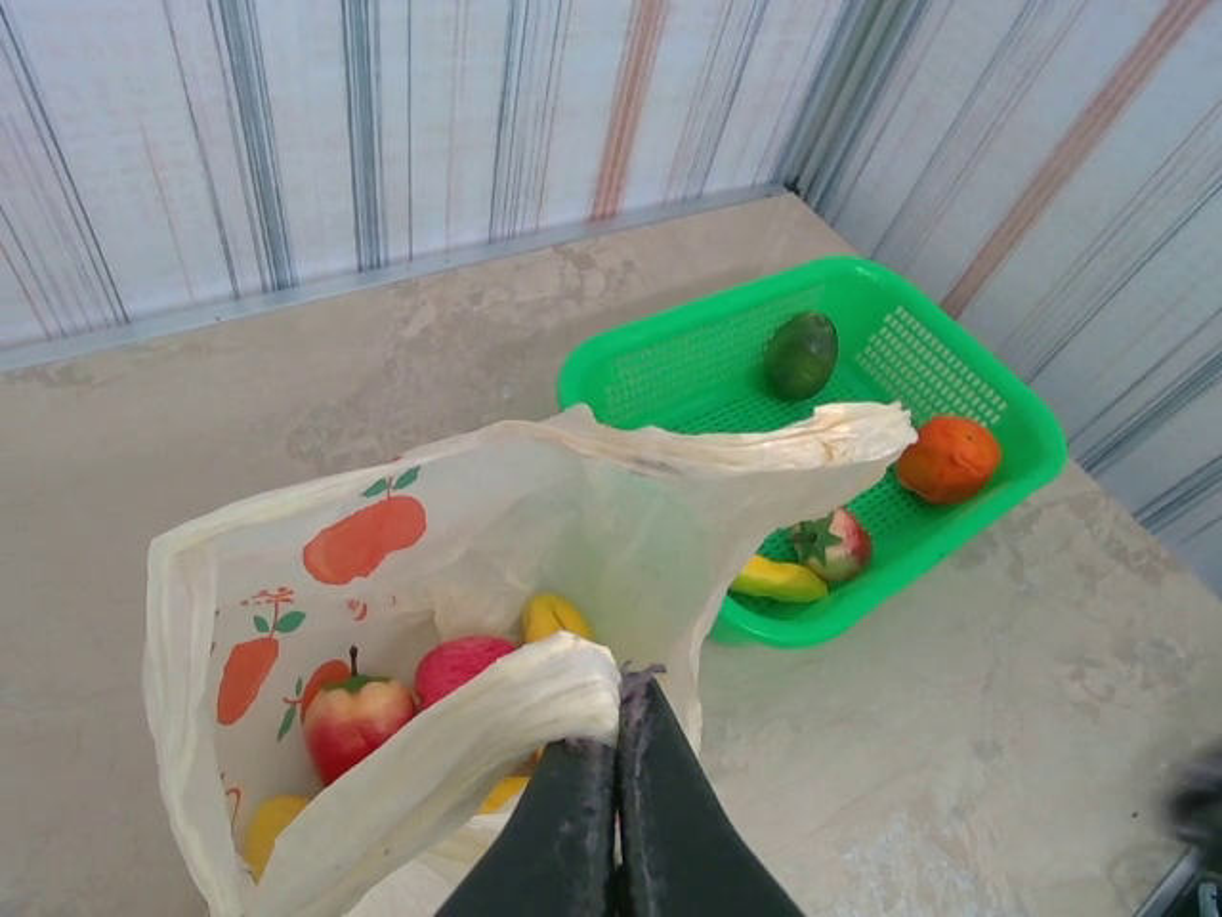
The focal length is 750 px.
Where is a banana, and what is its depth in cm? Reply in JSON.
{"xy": [778, 579], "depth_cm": 53.3}
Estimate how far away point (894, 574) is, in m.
0.48
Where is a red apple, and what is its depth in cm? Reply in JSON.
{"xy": [354, 721], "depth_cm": 40.1}
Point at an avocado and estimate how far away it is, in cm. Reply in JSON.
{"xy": [802, 354], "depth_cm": 64.0}
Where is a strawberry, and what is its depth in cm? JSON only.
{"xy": [835, 545], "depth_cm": 54.1}
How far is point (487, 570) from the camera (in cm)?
42.9
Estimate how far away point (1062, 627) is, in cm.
60.4
